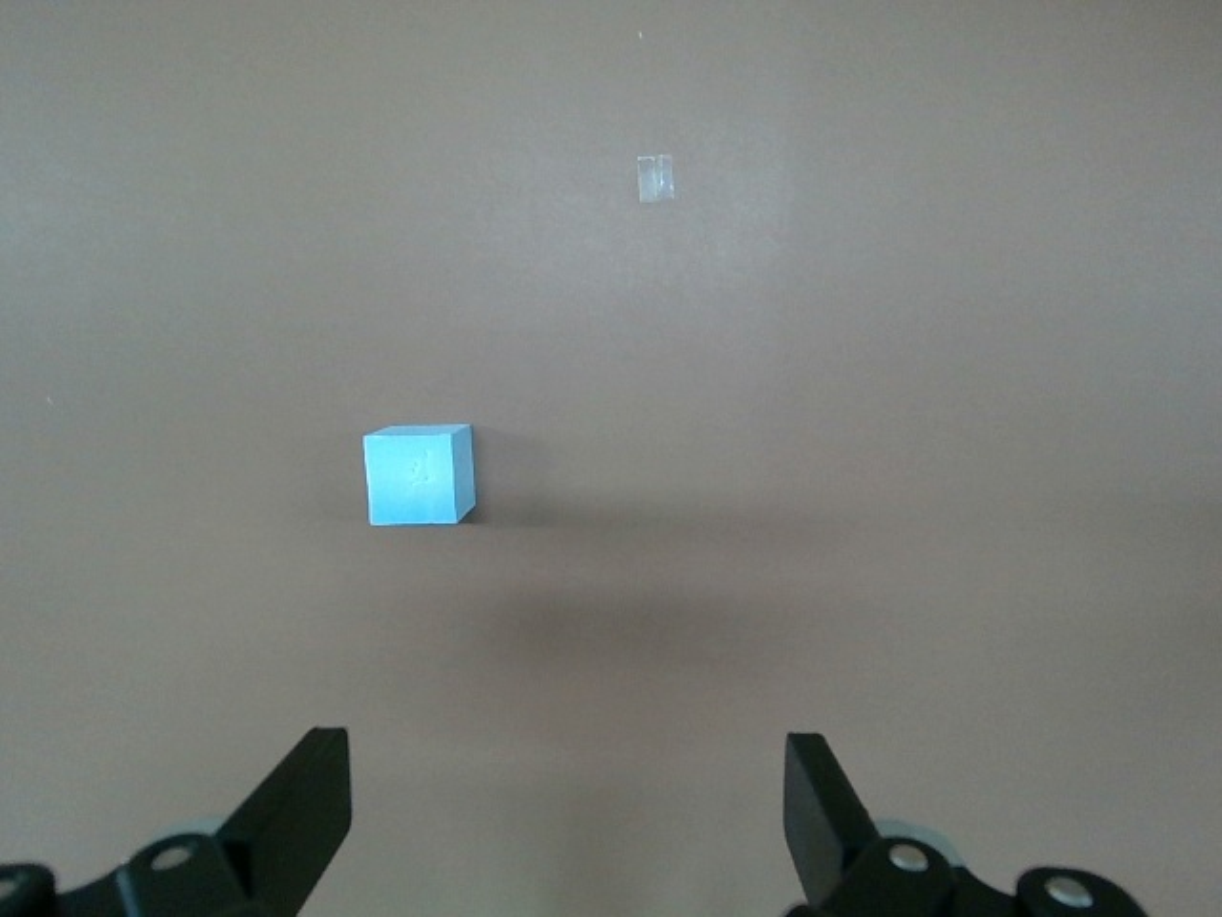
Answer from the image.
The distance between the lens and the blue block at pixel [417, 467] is forty-nine centimetres.
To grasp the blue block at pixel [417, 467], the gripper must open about seven centimetres.
